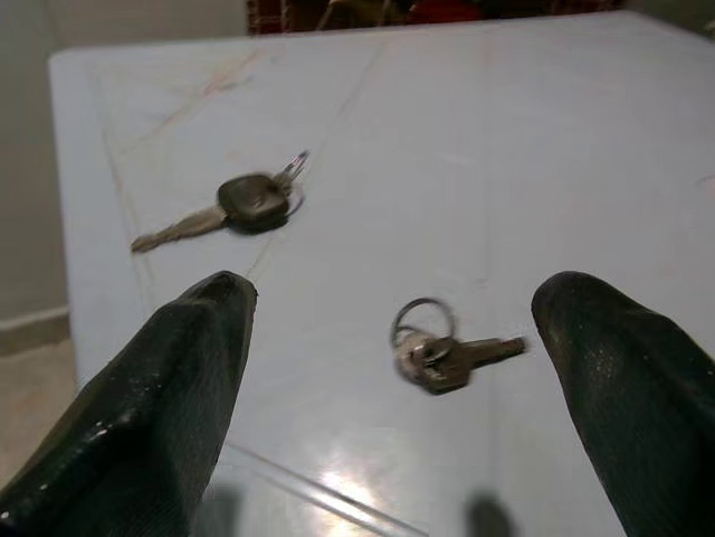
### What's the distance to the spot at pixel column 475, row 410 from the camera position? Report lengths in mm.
161 mm.

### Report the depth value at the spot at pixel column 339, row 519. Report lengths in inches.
5.1 in.

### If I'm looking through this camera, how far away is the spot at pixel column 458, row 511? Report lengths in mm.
135 mm.

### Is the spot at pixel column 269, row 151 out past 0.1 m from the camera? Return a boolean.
True

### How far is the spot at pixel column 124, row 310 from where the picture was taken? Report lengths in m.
0.180 m.

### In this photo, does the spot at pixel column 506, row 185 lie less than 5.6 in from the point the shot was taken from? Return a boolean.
False

